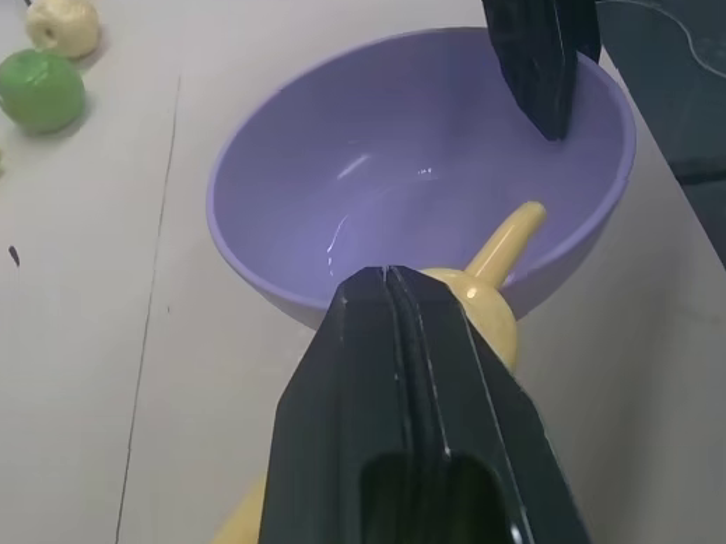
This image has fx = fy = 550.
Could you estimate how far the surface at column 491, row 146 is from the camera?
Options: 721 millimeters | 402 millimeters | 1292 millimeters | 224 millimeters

224 millimeters

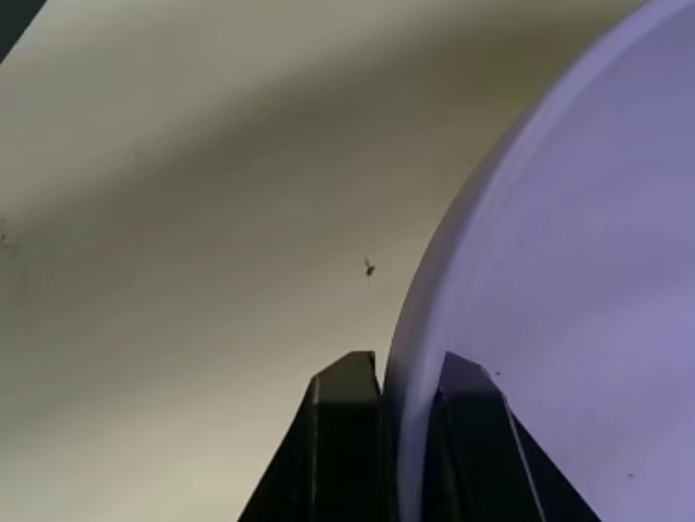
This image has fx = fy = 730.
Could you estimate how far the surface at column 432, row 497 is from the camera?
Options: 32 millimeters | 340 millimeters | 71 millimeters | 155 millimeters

71 millimeters

